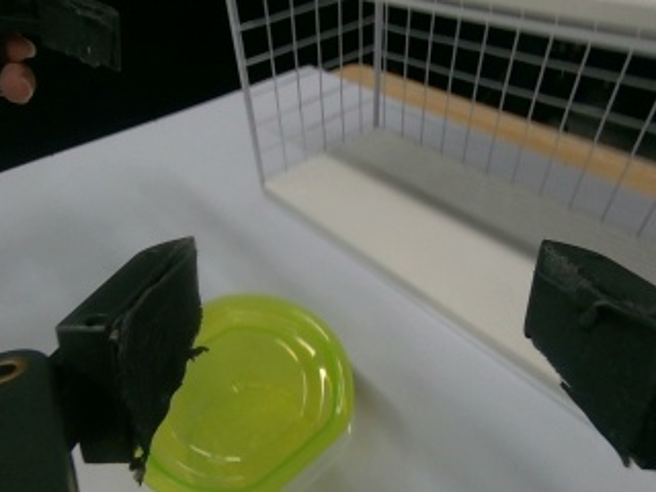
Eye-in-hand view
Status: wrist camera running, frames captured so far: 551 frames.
Question: How far away does the spot at pixel (218,199) sit from the point where this was shot? I need it in centimeters. Digits only.
Answer: 42.1

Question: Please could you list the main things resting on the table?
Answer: A lidded yellow-green container and a white wire rack.

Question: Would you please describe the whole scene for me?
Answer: Two dark, worn gripper jaws reach in from either side over a white tabletop. Between them sits a container with a translucent yellow-green lid, and behind it is a white rack with wire grid sides. The background is mostly dark, with part of a hand at the upper left.

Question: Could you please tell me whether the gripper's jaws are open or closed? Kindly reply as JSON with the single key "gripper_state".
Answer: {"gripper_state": "open"}

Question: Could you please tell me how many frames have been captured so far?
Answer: So far, 551 frames have been captured.

Question: I'm checking: the bowl at (255,394) further than 30 cm from the camera? Write 1 for yes and 0 for no.
Answer: 0

